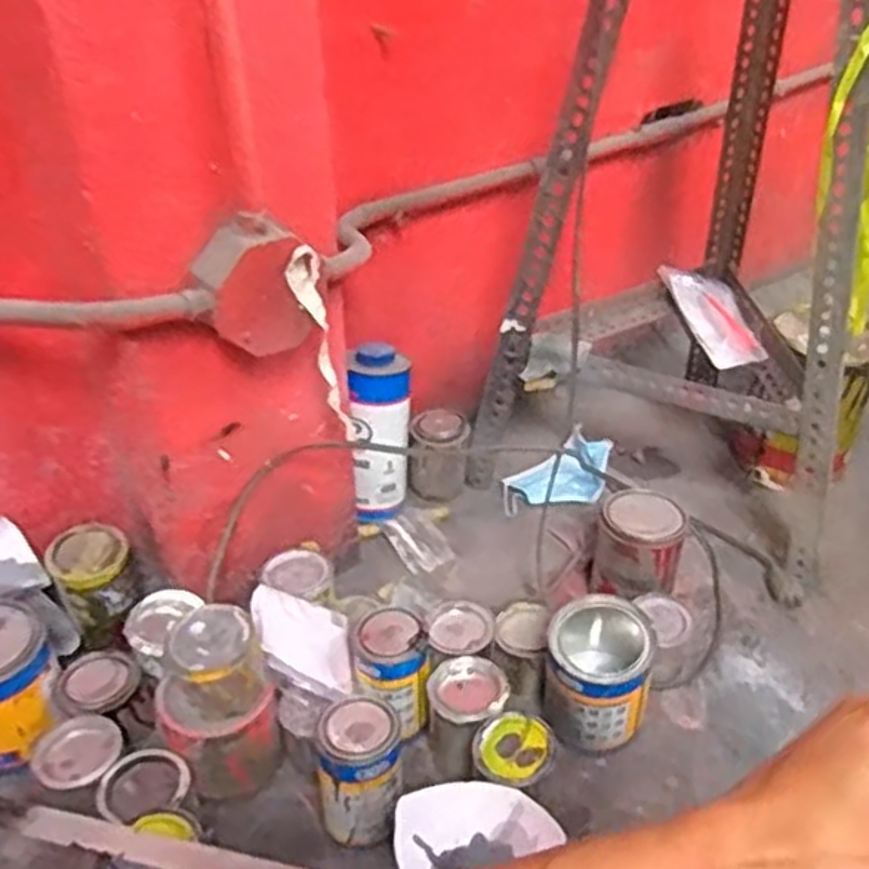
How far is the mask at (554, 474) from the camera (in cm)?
121.7
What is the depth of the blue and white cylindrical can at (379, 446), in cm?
109.9
